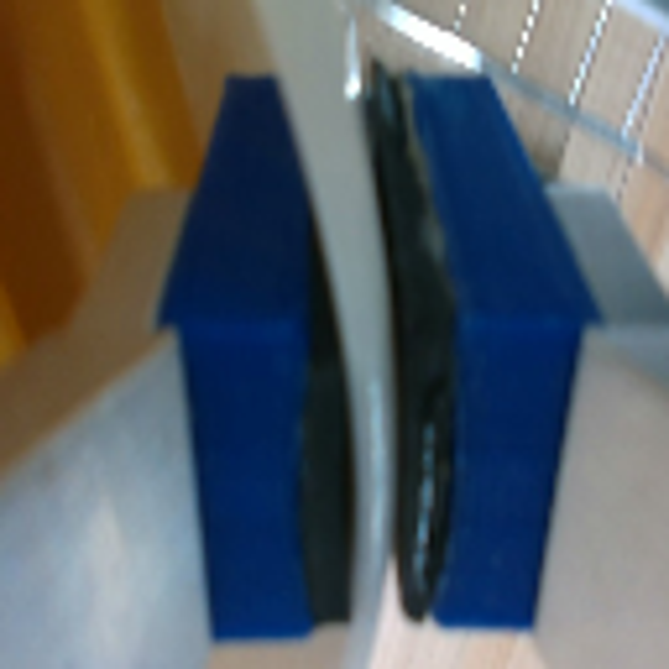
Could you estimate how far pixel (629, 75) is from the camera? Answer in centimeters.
In this image, the depth of pixel (629, 75) is roughly 30.6cm.
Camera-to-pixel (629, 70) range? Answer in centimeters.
Looking through the camera, pixel (629, 70) is about 30.5cm away.
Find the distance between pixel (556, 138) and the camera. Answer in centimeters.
The depth at pixel (556, 138) is 31.6cm.
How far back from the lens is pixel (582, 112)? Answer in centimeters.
In camera coordinates, pixel (582, 112) has a depth of 31.2cm.
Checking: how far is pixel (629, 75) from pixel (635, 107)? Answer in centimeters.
The estimated distance from pixel (635, 107) to pixel (629, 75) is 1.3cm.
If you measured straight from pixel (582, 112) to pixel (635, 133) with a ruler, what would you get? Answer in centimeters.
A straight line from pixel (582, 112) to pixel (635, 133) would be 2.9cm long.
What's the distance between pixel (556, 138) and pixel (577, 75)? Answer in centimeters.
The distance of pixel (556, 138) from pixel (577, 75) is about 2.3cm.
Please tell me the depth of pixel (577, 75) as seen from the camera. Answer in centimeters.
Pixel (577, 75) is at a depth of 30.5cm.
